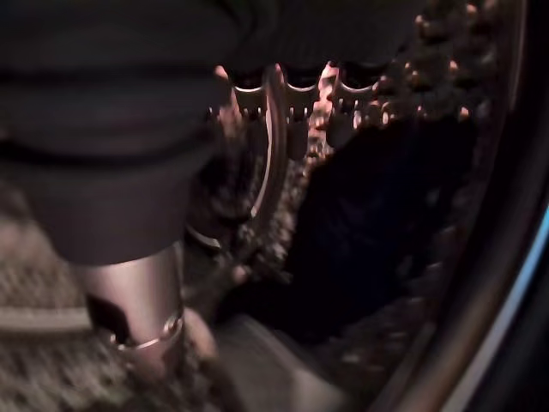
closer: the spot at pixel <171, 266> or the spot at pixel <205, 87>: the spot at pixel <205, 87>
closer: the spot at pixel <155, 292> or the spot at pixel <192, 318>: the spot at pixel <155, 292>
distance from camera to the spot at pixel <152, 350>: 3.5 in
